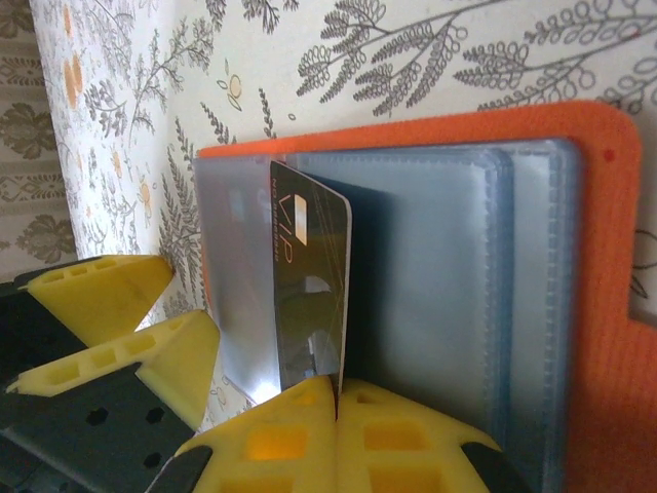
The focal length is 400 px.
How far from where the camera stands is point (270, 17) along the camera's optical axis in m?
0.112

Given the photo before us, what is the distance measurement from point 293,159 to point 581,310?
73 mm

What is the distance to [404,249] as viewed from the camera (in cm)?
7.9

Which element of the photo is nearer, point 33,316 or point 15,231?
point 33,316

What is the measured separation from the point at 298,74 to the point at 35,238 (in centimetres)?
57.6

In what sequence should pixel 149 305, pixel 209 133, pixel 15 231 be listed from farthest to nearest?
pixel 15 231
pixel 149 305
pixel 209 133

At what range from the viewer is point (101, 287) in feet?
0.661

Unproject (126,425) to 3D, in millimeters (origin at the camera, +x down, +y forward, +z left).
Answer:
(58, 127, 66)

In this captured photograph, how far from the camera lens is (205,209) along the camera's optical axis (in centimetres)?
15.8

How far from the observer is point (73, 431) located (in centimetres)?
11.7

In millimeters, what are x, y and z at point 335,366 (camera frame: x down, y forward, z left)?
(28, 92, -1)

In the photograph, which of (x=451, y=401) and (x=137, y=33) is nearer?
(x=451, y=401)

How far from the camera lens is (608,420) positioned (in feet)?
0.202

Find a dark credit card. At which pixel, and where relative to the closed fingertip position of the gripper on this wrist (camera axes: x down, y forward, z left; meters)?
[308, 288], offset (-0.025, 0.009, 0.007)

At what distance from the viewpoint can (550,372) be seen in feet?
0.208

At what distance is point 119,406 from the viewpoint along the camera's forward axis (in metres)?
0.124

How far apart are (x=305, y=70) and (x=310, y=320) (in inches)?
2.57

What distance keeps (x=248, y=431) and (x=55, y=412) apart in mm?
80
